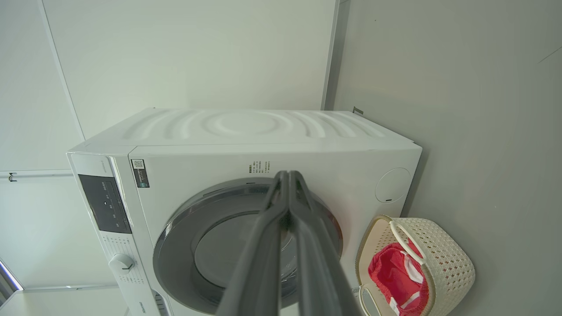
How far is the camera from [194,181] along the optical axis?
1.269 feet

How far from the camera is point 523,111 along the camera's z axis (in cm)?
27.2

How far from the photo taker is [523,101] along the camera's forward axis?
0.895 ft

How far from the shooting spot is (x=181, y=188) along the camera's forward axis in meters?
0.388

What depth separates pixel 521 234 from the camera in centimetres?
27.5

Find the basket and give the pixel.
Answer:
(444, 259)

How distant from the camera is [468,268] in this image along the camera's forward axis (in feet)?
1.131
